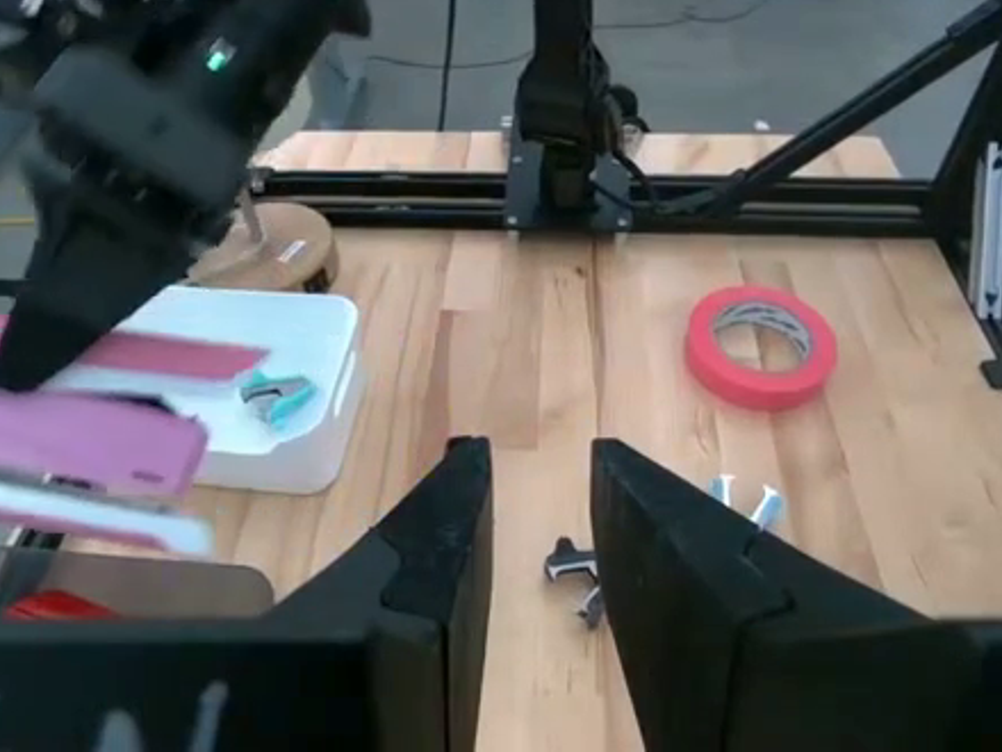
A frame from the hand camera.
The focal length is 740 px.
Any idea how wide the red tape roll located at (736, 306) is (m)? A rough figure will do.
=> The red tape roll located at (736, 306): about 0.11 meters.
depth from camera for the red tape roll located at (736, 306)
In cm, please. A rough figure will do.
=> That's 64 centimeters.
